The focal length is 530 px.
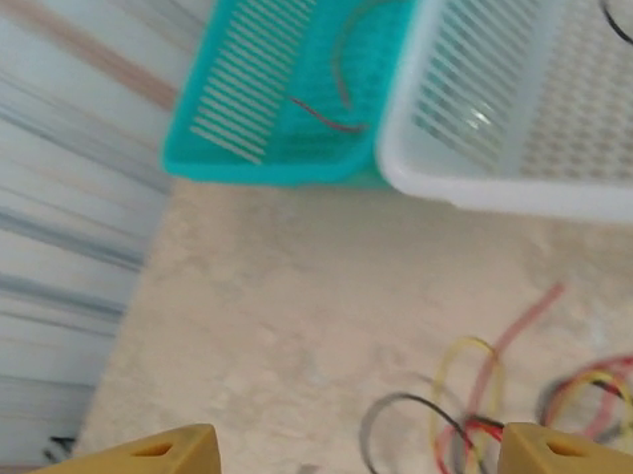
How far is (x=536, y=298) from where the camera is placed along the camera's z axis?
1.091 ft

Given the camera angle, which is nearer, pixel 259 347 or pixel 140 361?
pixel 259 347

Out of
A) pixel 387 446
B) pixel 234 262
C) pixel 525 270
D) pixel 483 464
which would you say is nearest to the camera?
pixel 483 464

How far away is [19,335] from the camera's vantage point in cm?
65.2

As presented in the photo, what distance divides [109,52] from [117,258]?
0.263m

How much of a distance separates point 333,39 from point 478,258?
310 millimetres

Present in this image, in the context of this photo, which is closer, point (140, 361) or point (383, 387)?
point (383, 387)

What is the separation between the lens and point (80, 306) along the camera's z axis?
2.286 feet

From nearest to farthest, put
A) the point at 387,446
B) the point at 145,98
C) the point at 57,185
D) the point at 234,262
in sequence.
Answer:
the point at 387,446
the point at 234,262
the point at 57,185
the point at 145,98

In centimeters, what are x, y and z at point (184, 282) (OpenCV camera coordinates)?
(-14.9, 5.2, 60.5)

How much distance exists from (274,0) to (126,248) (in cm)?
37.8

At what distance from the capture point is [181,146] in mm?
509

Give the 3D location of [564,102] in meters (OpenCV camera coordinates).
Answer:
(0.174, -0.094, 0.358)

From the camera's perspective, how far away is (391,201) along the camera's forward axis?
1.447 feet

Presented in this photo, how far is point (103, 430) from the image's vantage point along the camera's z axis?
61.7cm

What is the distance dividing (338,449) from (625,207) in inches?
10.89

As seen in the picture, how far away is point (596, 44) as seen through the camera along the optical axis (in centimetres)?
35.5

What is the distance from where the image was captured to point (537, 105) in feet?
1.215

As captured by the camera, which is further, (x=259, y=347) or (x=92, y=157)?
(x=92, y=157)

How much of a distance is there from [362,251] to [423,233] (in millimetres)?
59

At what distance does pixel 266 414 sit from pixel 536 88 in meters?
0.343

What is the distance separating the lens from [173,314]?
1.963 ft

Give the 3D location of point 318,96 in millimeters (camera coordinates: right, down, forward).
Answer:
(3, -145, 546)
